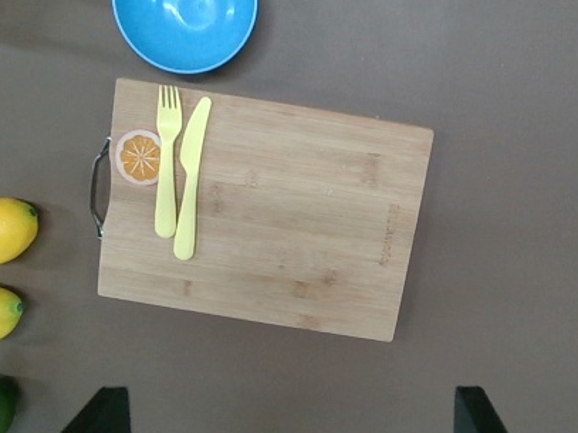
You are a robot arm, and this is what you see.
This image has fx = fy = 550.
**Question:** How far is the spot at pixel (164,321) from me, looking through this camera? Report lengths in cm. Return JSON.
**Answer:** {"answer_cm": 63.8}

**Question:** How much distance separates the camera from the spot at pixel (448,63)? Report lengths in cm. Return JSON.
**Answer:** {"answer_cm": 55.3}

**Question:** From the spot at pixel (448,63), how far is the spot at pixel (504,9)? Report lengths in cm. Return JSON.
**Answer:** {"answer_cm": 7.8}

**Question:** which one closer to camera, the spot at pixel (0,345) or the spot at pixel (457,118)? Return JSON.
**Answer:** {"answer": "spot at pixel (457,118)"}

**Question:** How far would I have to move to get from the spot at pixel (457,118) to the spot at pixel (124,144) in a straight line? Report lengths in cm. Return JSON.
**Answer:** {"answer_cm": 34.9}

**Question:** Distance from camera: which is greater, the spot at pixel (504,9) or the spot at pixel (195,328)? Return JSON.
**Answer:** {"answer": "spot at pixel (195,328)"}

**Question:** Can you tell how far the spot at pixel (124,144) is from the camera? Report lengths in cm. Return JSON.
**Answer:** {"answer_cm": 58.0}

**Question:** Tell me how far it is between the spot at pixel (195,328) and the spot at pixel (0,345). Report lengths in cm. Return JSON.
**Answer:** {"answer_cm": 22.6}

